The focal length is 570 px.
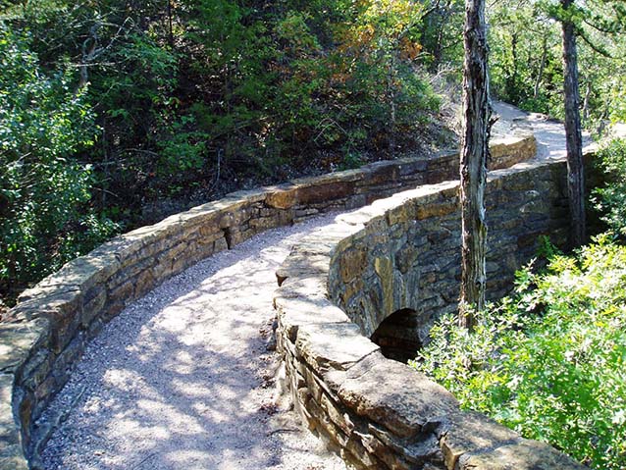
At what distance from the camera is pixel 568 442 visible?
2961 millimetres

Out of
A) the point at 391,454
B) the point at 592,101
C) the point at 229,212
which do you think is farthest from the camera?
the point at 592,101

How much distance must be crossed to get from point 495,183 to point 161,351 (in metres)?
5.47

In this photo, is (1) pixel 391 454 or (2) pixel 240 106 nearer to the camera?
(1) pixel 391 454

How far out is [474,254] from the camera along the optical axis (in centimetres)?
525

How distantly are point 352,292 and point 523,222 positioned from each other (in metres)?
4.47

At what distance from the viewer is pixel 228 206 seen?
22.5 ft

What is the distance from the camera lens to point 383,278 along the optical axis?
6176 millimetres

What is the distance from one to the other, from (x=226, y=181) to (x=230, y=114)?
1.16 meters

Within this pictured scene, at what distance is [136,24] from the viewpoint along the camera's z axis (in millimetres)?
9375

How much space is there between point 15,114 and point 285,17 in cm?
593

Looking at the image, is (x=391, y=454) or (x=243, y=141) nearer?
(x=391, y=454)

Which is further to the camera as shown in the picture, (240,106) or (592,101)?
(592,101)

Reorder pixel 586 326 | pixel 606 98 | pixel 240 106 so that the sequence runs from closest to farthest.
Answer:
pixel 586 326
pixel 240 106
pixel 606 98

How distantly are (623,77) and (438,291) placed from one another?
762cm

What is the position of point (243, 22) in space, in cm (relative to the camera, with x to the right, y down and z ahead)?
(-121, -371, 994)

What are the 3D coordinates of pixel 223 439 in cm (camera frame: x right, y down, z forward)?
(-55, 126, 351)

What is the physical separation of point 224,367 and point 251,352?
0.86 ft

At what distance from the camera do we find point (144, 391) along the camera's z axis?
13.1 feet

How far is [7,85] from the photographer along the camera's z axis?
5.48 metres

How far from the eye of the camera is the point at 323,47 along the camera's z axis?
1055 centimetres

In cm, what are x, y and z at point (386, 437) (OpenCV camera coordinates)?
(34, 94, 265)

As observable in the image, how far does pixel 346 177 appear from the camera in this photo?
27.5 feet
